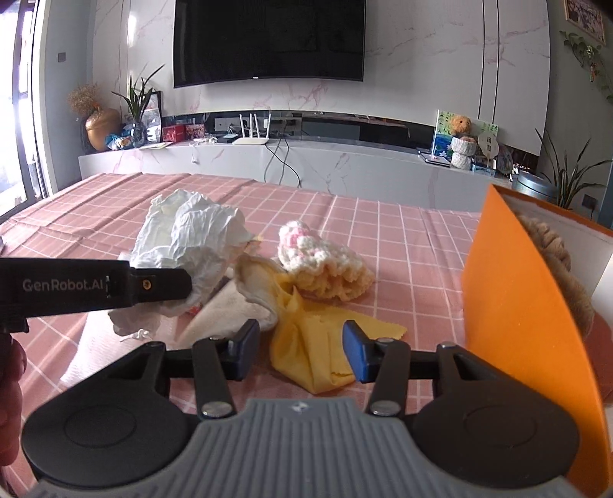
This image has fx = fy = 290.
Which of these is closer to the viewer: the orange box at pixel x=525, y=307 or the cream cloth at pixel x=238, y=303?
The orange box
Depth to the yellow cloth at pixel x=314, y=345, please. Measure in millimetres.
200 millimetres
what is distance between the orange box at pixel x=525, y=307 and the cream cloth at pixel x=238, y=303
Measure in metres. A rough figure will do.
0.18 metres
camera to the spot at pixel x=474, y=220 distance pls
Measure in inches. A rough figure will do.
17 inches
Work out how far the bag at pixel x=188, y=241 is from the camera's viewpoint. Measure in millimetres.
166 millimetres
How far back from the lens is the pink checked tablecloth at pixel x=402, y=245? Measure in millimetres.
355 millimetres
